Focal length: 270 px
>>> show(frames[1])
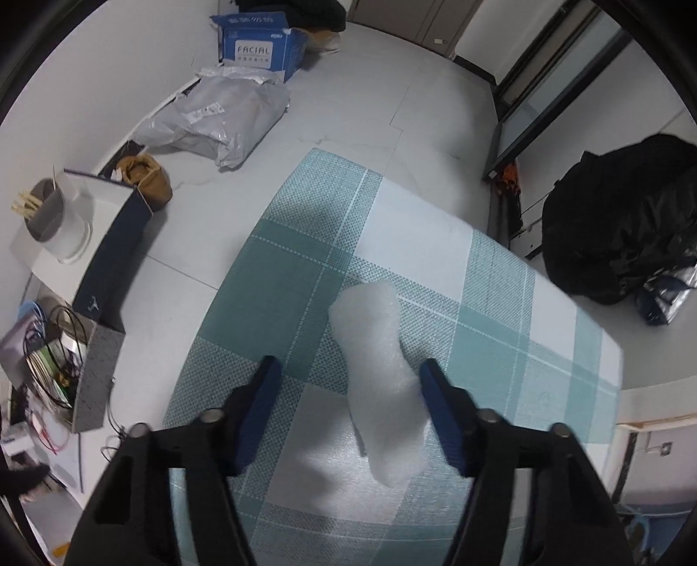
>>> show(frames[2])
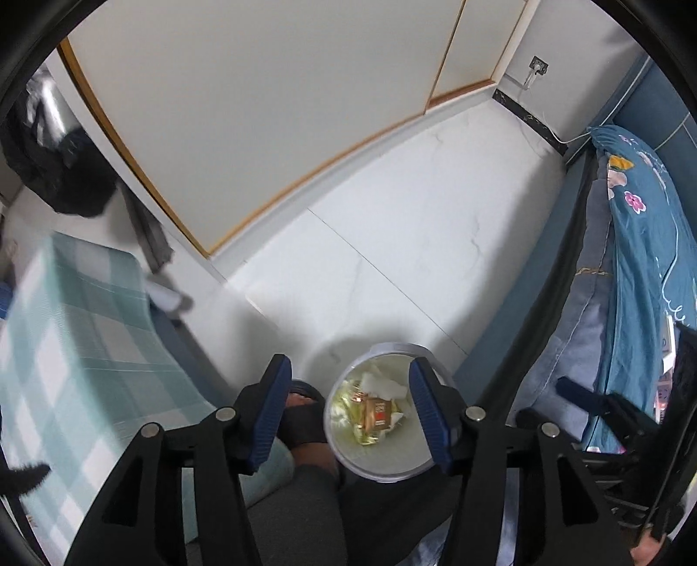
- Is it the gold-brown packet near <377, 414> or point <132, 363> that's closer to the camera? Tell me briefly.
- Going with point <132, 363>.
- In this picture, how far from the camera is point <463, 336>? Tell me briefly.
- 64.8 cm, roughly.
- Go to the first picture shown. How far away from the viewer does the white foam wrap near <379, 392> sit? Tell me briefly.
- Maybe 10.6 cm.
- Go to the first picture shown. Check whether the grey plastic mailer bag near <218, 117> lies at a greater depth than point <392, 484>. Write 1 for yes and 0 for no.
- 1
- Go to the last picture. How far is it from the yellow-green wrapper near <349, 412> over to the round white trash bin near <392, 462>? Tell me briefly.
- Straight line: 14.7 cm.
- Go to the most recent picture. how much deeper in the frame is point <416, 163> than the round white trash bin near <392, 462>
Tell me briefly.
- 44.4 cm farther.
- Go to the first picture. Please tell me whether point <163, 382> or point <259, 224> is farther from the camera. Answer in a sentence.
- Point <163, 382> is further.
